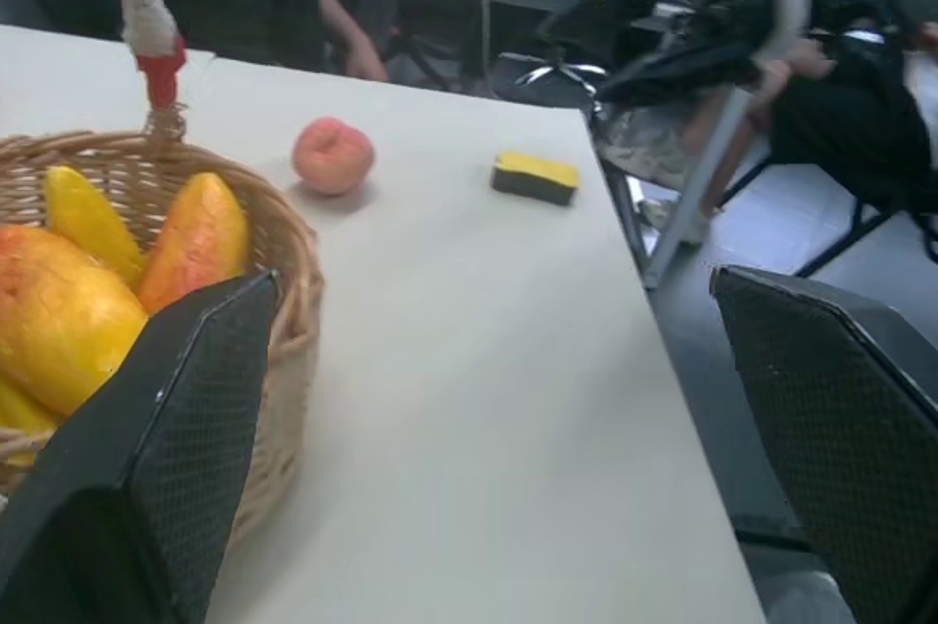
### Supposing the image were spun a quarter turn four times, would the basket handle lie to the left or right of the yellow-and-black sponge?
Left

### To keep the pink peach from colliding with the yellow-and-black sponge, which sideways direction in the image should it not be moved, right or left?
Right

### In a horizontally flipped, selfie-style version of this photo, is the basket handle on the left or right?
Right

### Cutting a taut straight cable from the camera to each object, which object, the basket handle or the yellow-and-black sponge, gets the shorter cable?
The basket handle

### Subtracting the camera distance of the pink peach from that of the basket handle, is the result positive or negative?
Negative

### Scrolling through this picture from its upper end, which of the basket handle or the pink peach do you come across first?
The basket handle

